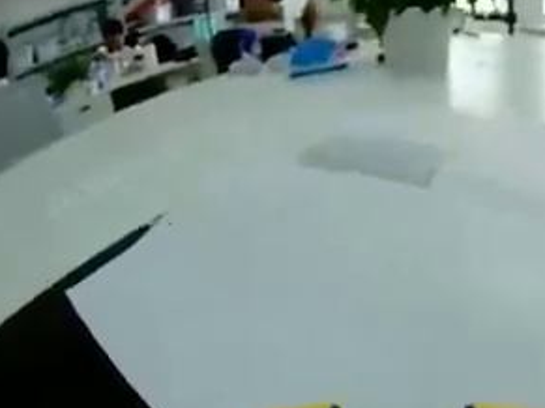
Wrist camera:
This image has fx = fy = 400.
> Depth-wise, pixel (493, 96) or pixel (487, 21): which comes first?
Pixel (493, 96) sits closer.
> Depth-wise, pixel (122, 12) or pixel (321, 135): which comes first?
Pixel (321, 135) sits closer.
> Depth-wise, pixel (405, 277) or pixel (448, 160): which comes first?
Pixel (405, 277) sits closer.
> Depth estimate for pixel (214, 62), please.
It's about 66 in away.
> Based on this photo, what's the distance between pixel (448, 160) and pixel (214, 62)?
roughly 62 in
